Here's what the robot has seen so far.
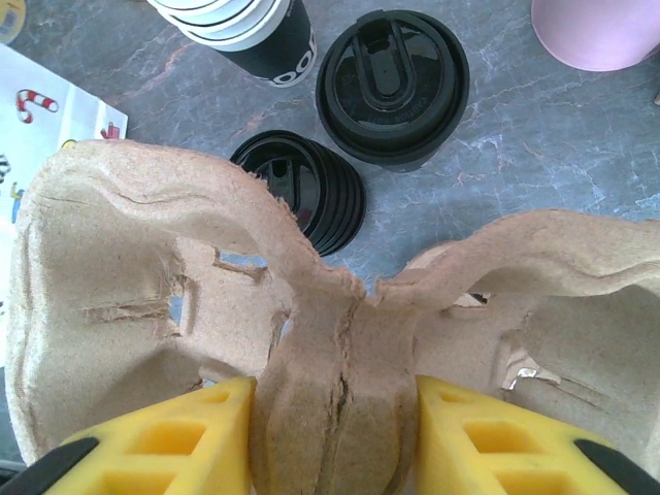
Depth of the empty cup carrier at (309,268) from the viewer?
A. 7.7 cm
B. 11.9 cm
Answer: A
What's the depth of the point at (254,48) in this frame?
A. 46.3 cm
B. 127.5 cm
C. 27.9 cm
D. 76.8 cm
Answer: C
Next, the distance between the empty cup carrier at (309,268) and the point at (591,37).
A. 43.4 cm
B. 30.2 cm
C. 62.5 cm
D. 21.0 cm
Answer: B
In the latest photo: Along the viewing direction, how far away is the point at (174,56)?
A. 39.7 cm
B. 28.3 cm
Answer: A
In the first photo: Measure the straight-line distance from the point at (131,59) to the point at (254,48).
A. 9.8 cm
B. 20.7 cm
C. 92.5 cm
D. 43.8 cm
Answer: B
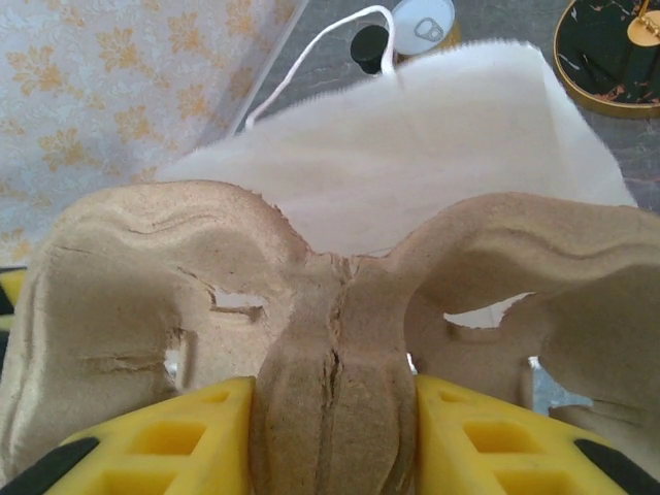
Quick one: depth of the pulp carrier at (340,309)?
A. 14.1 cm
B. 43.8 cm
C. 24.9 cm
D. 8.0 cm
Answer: D
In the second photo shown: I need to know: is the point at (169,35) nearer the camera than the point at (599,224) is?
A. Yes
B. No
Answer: B
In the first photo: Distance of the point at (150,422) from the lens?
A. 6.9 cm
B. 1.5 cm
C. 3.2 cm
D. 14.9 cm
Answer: A
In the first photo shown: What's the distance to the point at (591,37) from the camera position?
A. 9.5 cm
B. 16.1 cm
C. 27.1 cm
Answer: C
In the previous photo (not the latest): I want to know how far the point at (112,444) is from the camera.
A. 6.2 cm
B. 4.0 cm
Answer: A
